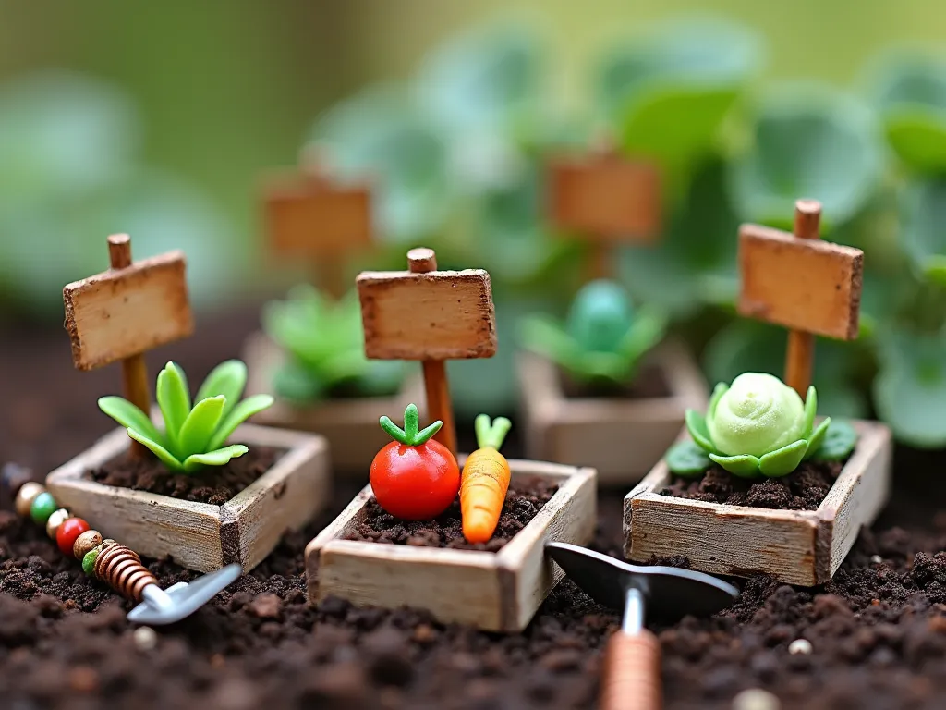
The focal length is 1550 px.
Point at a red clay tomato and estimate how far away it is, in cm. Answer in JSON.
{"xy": [415, 471], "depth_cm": 21.8}
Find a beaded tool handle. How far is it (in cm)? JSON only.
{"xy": [114, 557], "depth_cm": 22.4}
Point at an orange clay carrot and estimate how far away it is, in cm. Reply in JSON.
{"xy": [484, 480], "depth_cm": 22.0}
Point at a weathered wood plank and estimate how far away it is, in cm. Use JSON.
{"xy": [428, 314], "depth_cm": 22.7}
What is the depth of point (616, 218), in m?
0.289
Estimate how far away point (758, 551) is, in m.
0.221
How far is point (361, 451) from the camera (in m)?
0.271
